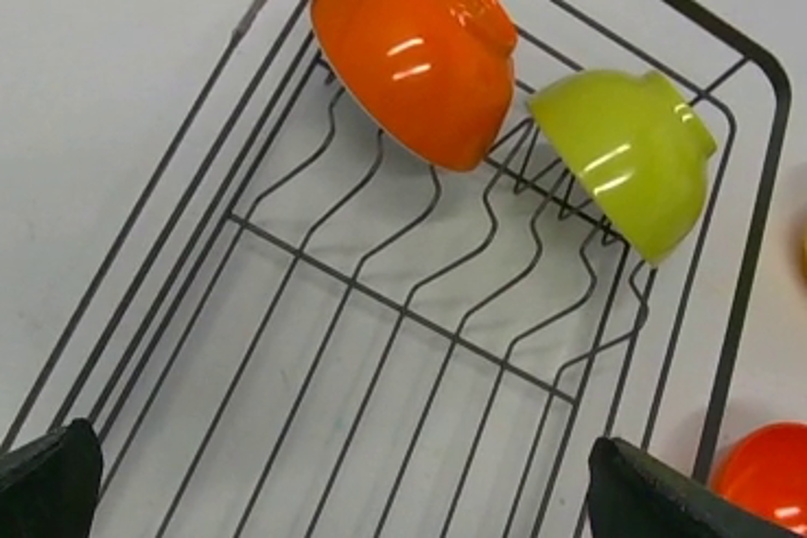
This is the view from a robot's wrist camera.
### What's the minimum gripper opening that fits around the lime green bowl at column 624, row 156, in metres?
around 0.09 metres

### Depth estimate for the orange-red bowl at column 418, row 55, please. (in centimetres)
around 38 centimetres

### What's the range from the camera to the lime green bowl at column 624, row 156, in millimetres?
around 395 millimetres

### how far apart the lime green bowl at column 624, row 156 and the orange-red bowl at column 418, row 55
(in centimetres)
around 11 centimetres

